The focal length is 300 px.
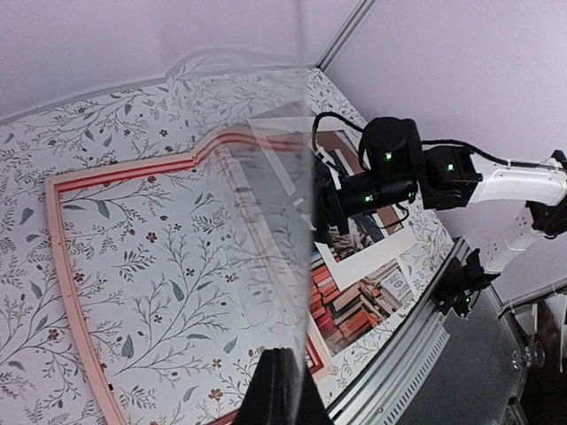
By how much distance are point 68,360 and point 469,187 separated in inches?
22.52

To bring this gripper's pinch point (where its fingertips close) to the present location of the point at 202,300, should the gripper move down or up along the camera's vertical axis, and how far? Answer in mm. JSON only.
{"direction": "down", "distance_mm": 84}

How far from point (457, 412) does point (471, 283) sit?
312 mm

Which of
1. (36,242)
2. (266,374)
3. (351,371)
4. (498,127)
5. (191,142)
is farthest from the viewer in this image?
(498,127)

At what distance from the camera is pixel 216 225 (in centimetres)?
49.2

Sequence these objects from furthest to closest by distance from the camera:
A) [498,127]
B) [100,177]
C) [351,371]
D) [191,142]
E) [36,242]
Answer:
[498,127] > [191,142] > [351,371] > [100,177] > [36,242]

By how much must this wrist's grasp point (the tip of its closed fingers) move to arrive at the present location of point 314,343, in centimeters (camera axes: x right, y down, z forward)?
(5.6, 17.1, 36.6)

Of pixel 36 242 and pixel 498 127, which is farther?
pixel 498 127

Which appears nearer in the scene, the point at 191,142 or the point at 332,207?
the point at 332,207

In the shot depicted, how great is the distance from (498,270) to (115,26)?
91.0 cm

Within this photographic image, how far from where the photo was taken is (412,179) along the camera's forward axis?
0.365m

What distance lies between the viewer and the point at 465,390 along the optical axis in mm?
546

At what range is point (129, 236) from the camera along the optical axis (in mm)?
414

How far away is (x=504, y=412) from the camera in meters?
0.564

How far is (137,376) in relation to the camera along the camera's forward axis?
1.067 ft

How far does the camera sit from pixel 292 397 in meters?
0.065

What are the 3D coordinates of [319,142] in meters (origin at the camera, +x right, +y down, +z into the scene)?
(0.093, -0.159, 0.713)

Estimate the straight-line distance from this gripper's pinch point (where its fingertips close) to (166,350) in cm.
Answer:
34.1

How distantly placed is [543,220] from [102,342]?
0.701m

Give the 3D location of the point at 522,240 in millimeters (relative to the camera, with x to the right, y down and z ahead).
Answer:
(457, 61, 444)

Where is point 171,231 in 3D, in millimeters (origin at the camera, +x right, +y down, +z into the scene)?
(-170, 36, 449)

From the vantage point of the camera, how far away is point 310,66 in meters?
0.929

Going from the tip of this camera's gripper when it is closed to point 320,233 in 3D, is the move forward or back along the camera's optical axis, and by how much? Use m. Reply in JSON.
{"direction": "forward", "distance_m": 0.296}

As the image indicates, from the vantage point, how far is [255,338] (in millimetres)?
426

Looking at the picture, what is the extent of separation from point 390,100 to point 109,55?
0.769 m

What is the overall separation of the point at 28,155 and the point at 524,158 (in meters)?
1.088

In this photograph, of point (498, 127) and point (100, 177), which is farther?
point (498, 127)
